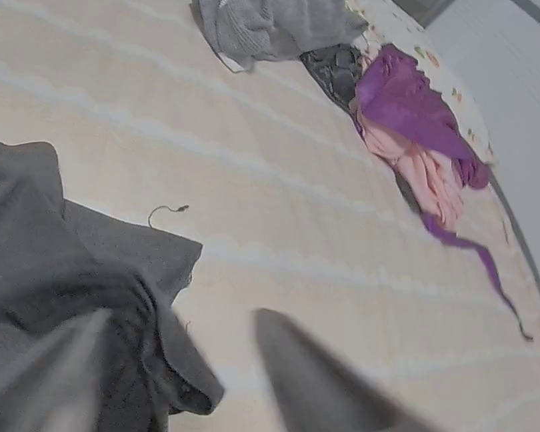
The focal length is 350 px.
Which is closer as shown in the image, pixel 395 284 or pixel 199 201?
pixel 199 201

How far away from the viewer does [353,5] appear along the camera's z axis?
0.940m

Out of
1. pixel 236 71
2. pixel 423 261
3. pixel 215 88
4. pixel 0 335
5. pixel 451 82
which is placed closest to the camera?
pixel 0 335

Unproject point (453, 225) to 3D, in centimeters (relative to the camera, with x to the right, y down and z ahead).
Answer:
(25.7, 2.0, 48.0)

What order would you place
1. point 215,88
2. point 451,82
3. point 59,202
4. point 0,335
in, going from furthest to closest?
point 451,82 > point 215,88 > point 59,202 > point 0,335

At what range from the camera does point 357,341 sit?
0.267 m

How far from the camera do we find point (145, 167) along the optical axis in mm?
202

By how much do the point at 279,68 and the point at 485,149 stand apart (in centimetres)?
76.0

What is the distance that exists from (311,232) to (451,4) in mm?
1366

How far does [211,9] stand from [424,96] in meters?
0.308

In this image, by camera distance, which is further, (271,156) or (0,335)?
(271,156)

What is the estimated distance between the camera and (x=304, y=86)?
1.386 feet

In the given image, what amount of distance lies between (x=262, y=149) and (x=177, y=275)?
0.180 metres

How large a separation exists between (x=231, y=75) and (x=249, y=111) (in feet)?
0.152

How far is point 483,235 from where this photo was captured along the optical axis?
641 millimetres

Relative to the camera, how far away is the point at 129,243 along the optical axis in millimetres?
141

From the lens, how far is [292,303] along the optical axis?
0.240m

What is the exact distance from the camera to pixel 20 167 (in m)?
0.130

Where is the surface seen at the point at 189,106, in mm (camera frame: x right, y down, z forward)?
(-61, -85, 255)

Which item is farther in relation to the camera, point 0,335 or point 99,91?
point 99,91

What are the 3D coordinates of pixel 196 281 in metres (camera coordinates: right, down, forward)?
(-0.041, 0.038, 0.196)

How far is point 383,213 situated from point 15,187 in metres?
0.357

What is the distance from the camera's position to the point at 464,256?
51.4cm
